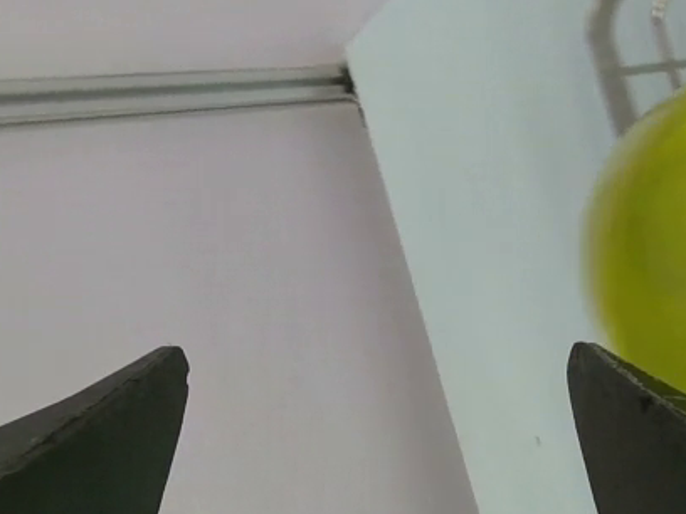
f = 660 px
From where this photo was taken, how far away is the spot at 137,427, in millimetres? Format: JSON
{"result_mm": 119}
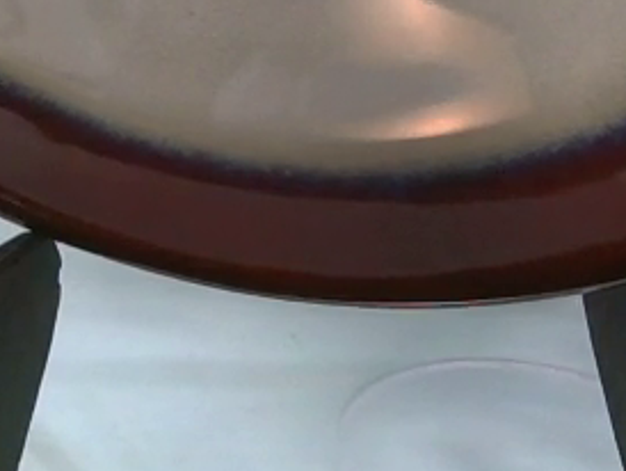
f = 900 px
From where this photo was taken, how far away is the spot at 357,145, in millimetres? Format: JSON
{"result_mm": 123}
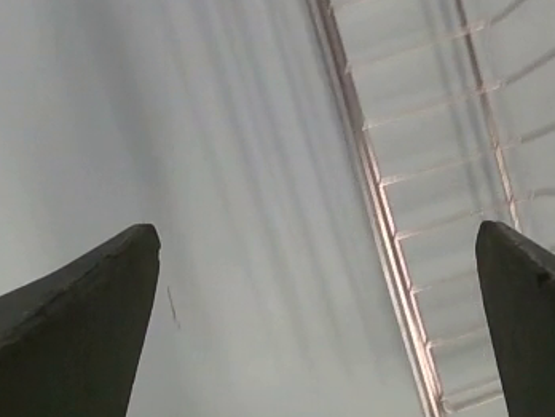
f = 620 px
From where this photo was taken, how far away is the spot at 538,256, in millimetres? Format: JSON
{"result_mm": 115}
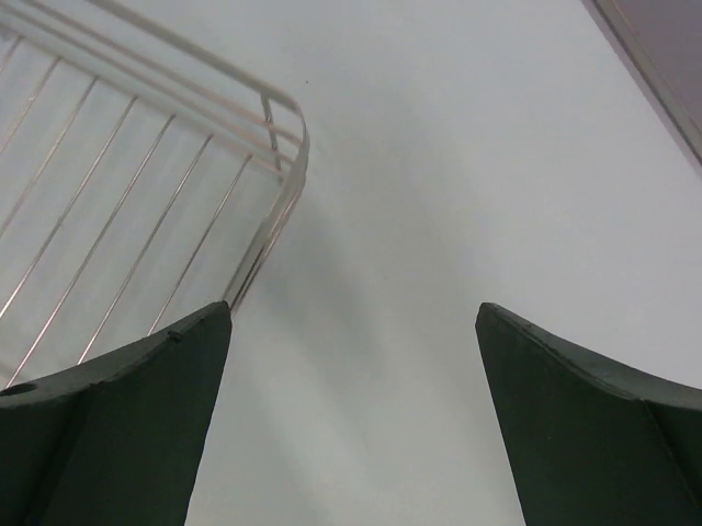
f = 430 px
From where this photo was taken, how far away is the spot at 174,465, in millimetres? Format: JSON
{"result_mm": 107}
